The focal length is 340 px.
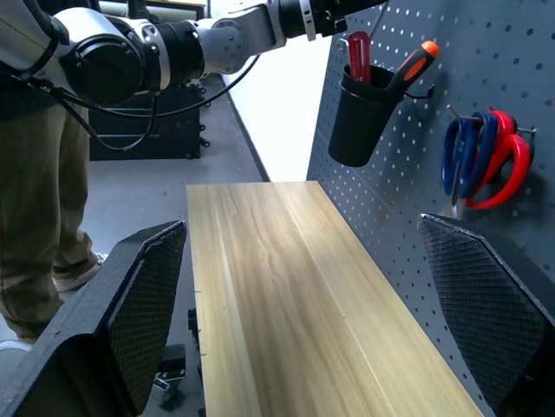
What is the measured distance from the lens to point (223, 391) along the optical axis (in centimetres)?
36.0

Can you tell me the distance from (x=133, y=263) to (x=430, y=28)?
46.7 centimetres

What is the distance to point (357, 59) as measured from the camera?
384mm

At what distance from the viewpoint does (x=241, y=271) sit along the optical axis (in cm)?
51.4

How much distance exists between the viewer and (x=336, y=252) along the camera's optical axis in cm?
57.4

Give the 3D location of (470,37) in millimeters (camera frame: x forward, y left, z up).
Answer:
(357, -209, 178)

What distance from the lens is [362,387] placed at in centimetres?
37.7

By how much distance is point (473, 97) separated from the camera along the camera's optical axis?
0.36 meters

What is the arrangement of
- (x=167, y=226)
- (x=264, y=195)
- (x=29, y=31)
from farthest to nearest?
1. (x=264, y=195)
2. (x=29, y=31)
3. (x=167, y=226)

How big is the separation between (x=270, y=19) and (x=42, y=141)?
587mm

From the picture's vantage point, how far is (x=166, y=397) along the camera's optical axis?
91.9cm

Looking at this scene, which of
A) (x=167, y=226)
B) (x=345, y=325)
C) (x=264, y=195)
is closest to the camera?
(x=167, y=226)

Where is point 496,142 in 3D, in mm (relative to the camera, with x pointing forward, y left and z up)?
(293, -194, 56)

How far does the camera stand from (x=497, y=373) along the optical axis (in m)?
0.07

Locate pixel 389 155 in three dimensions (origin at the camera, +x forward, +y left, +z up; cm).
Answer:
(51.6, -17.7, 7.8)

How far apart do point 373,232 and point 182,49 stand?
0.41m

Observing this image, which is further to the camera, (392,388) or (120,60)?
(392,388)

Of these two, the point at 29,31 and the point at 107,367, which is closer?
the point at 107,367

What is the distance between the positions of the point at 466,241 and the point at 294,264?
0.47 metres

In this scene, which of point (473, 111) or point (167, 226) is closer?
point (167, 226)

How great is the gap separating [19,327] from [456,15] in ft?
3.79

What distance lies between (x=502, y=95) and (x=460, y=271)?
1.076 ft

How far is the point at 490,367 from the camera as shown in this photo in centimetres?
7.2
